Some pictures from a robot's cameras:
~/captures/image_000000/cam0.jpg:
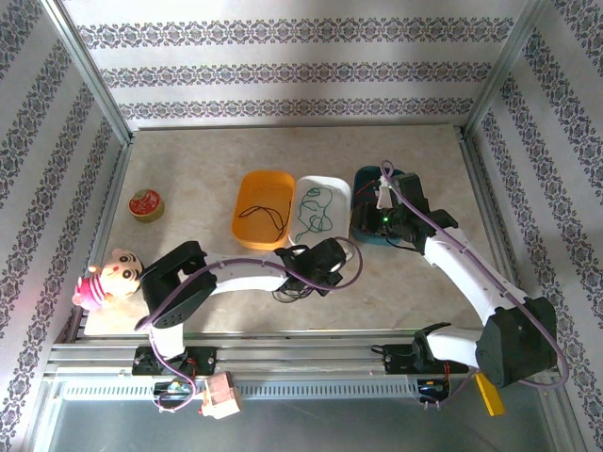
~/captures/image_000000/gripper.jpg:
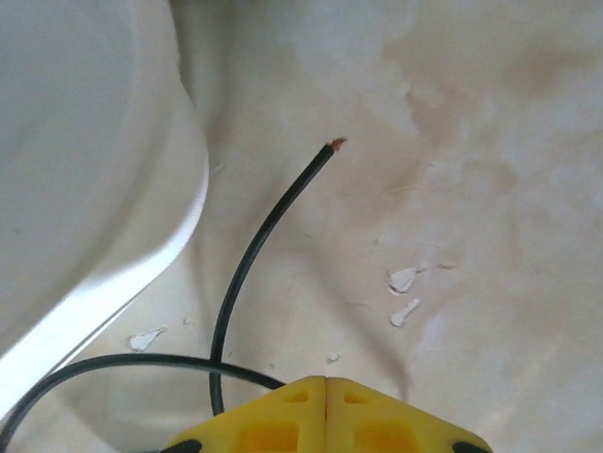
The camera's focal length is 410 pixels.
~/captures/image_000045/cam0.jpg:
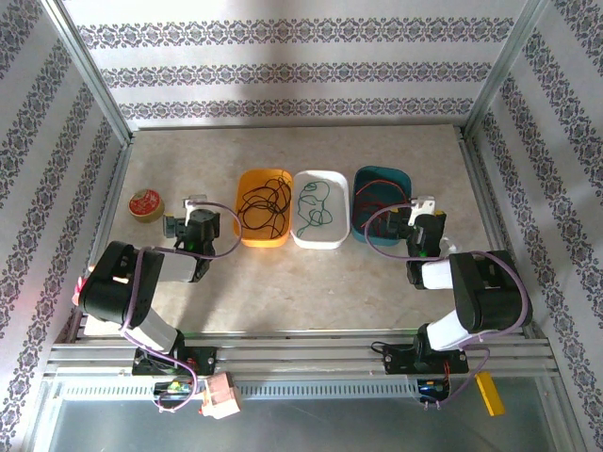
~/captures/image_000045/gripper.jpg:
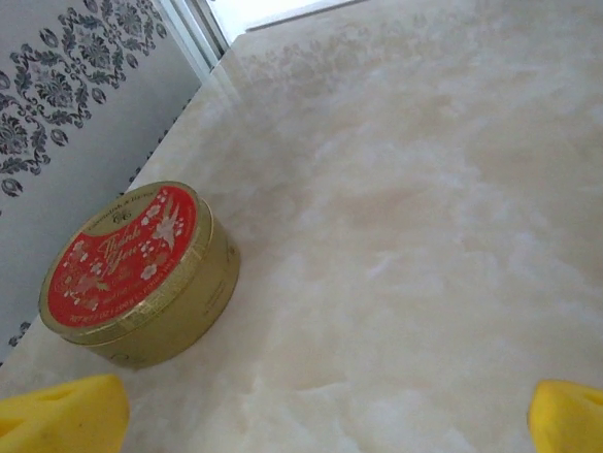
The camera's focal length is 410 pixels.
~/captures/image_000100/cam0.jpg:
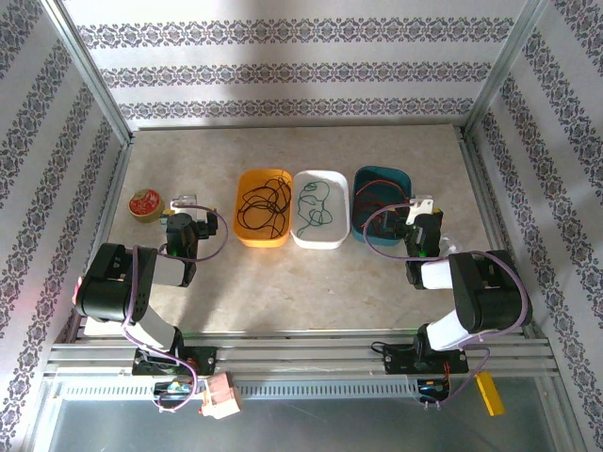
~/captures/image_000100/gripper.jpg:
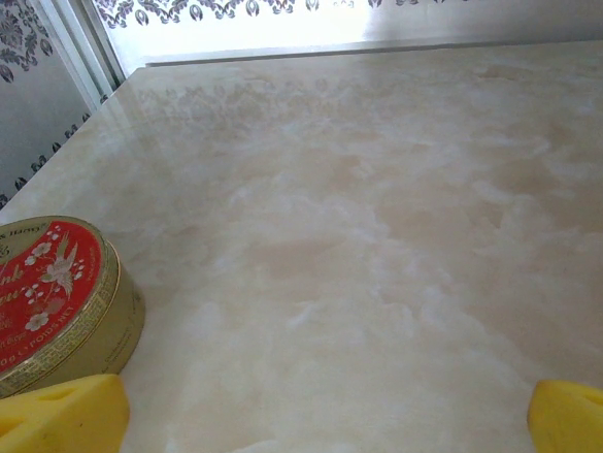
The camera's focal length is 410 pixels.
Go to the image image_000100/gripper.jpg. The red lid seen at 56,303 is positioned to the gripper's left.
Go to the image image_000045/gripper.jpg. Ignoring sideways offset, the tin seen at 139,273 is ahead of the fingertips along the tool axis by 97mm.
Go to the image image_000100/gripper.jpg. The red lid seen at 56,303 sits 164mm from the camera.
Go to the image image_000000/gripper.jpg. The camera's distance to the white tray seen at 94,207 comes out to 64mm.
